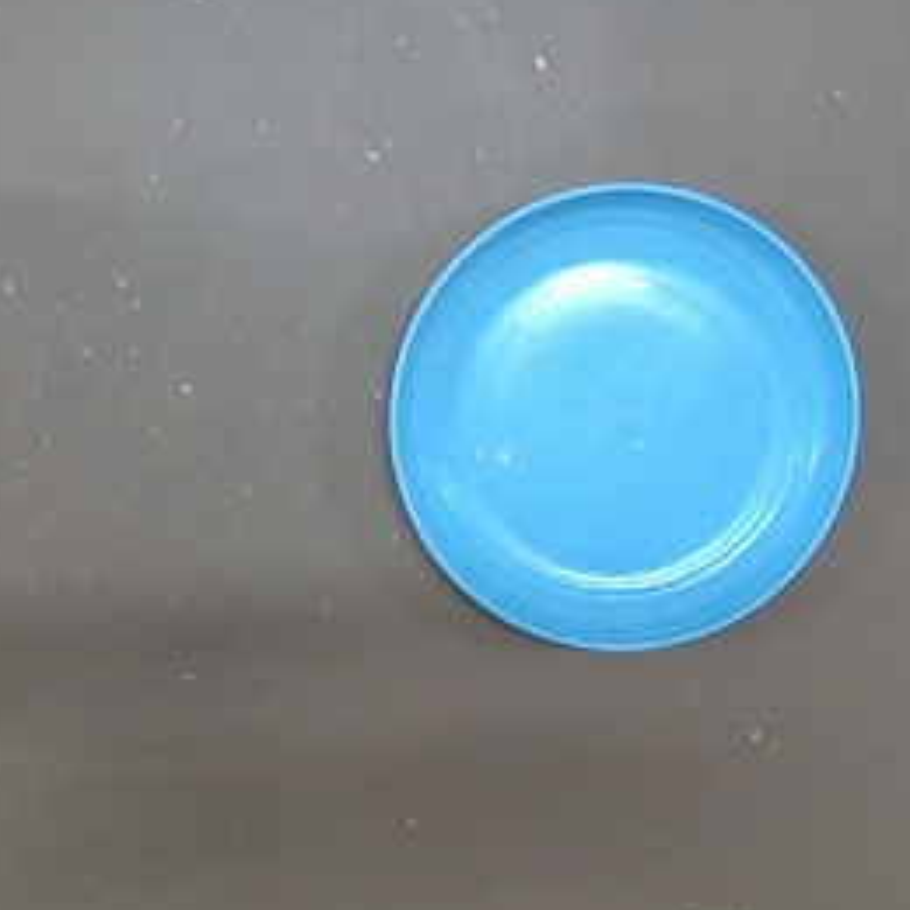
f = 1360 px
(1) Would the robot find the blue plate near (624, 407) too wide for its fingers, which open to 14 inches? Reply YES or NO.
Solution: NO
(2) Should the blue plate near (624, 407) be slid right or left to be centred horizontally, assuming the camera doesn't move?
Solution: left
